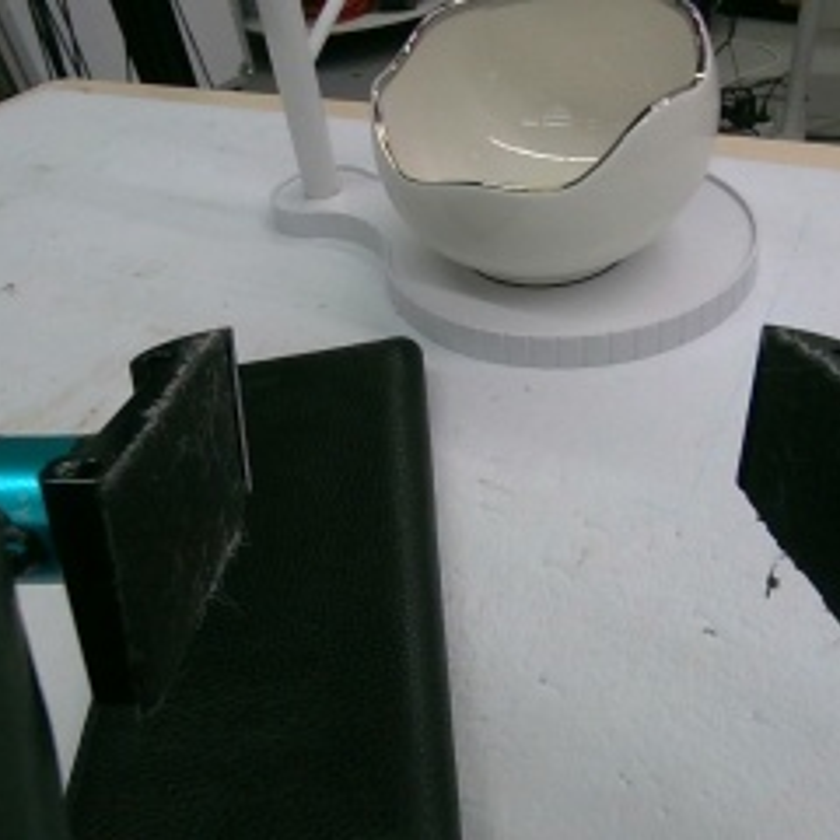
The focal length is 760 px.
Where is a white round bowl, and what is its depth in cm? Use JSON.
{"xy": [544, 96], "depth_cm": 34.2}
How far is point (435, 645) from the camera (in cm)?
19.5
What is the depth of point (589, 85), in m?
0.333
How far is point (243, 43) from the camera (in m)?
2.705
